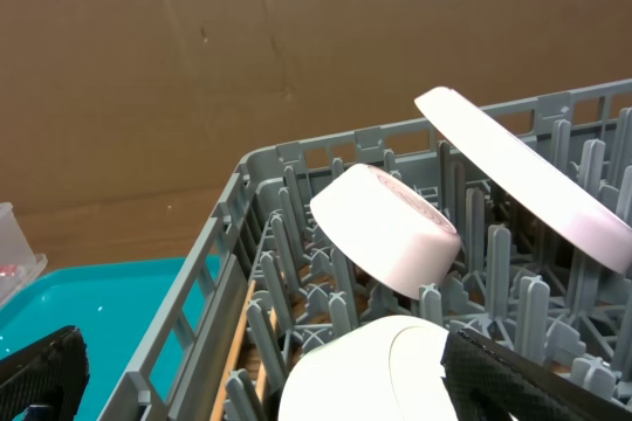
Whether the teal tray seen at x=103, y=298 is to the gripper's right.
No.
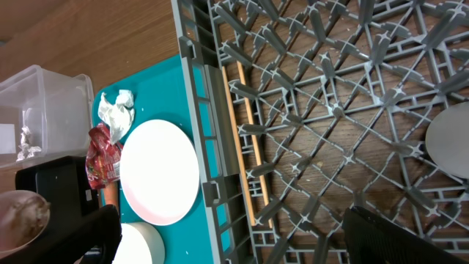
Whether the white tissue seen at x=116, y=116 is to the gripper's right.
No.
